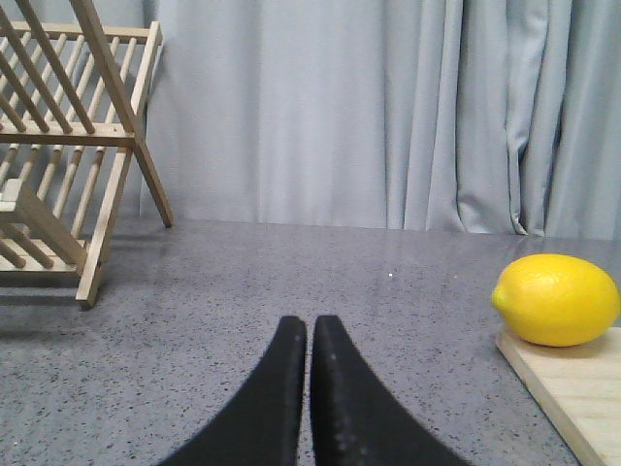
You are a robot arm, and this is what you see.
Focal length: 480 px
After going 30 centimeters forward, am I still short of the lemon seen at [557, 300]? No.
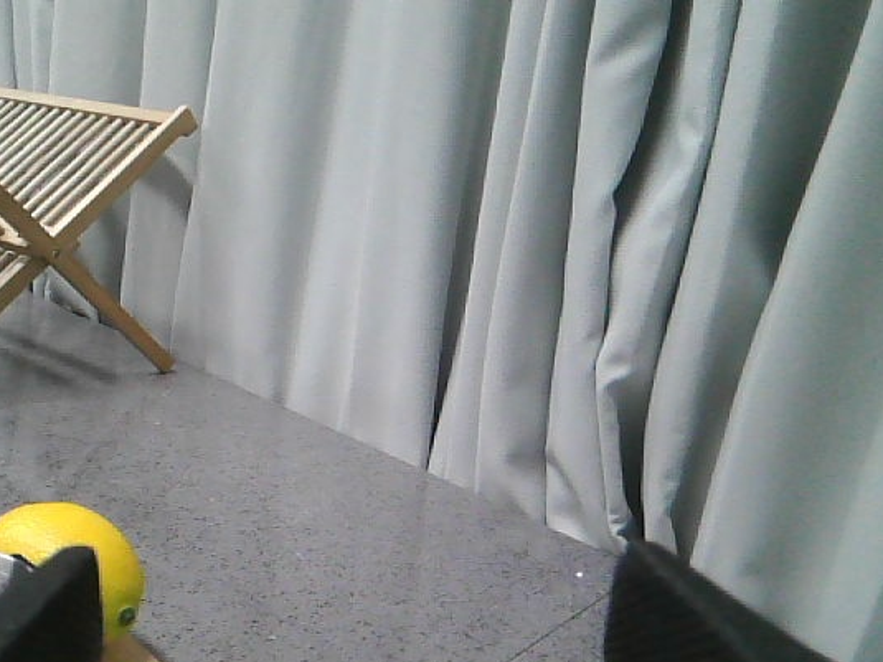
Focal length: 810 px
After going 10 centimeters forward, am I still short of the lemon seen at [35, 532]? Yes.
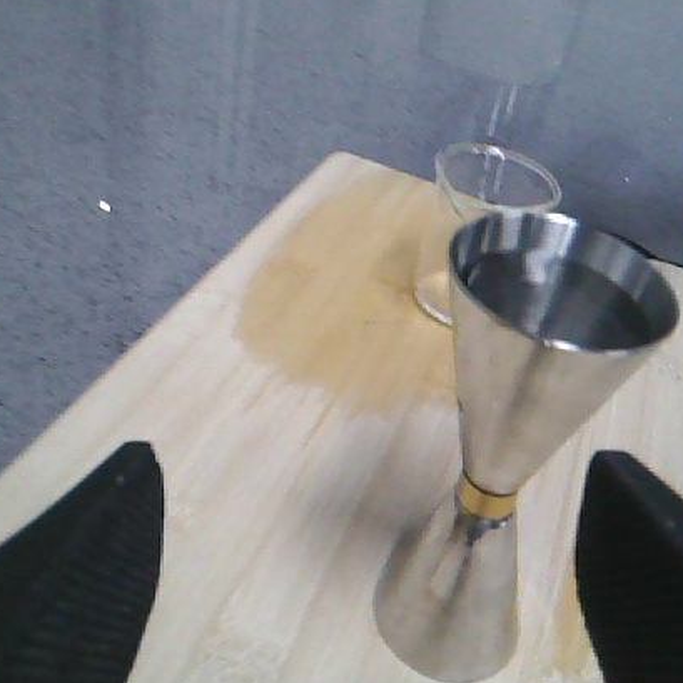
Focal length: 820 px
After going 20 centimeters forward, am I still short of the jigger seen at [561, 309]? No.
